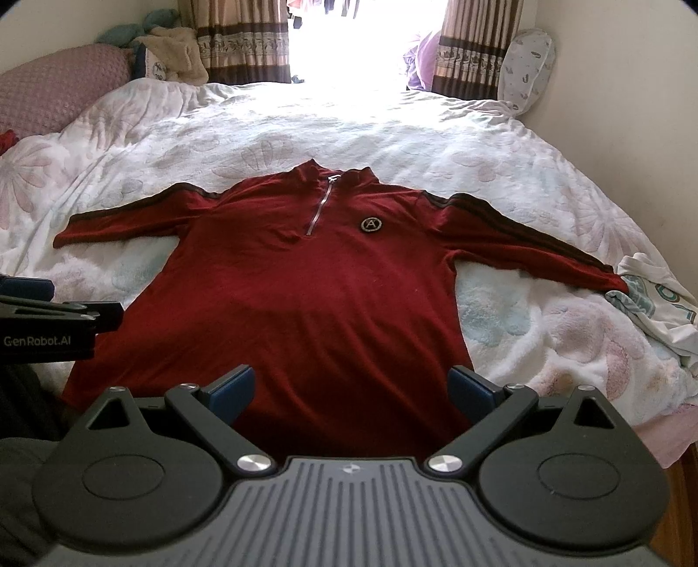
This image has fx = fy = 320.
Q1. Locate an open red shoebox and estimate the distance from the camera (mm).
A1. I can't tell, because I don't see any open red shoebox.

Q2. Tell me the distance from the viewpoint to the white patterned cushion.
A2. roughly 1437 mm

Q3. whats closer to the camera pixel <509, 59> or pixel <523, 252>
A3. pixel <523, 252>

